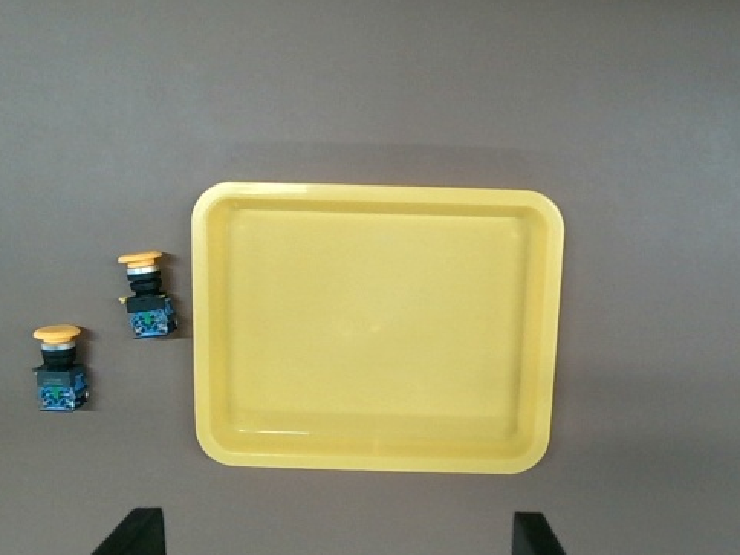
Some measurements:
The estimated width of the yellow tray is 33 centimetres.
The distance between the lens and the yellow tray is 57 centimetres.
